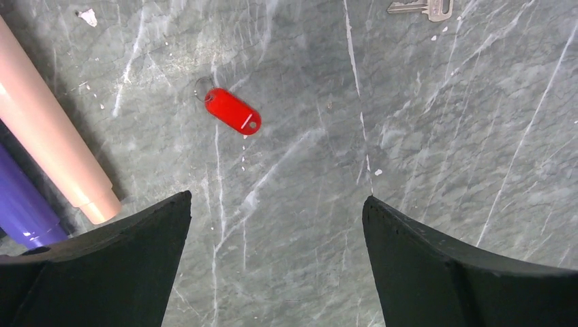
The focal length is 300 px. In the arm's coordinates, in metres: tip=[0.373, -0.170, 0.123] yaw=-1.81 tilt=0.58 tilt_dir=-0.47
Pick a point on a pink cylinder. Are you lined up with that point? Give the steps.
Pink cylinder: at (54, 136)
Where the gripper would land: (262, 145)
Error right in the image: about -0.146 m
Error up in the image: about 0.017 m
Image right, in the arm's axes = (cos(yaw), sin(yaw)) = (cos(-1.81), sin(-1.81)) = (-0.237, -0.972)
Image up, in the arm's axes = (-sin(yaw), cos(yaw)) = (0.972, -0.237)
Move = error right * image right + error up * image up = -0.146 * (-0.237, -0.972) + 0.017 * (0.972, -0.237) = (0.051, 0.138) m
Target = tip + move = (0.373, -0.170) + (0.051, 0.138) = (0.424, -0.032) m
Distance to move = sqrt(0.051^2 + 0.138^2) = 0.147 m
Lined up (within 0.02 m)? 0.147 >= 0.02, so no
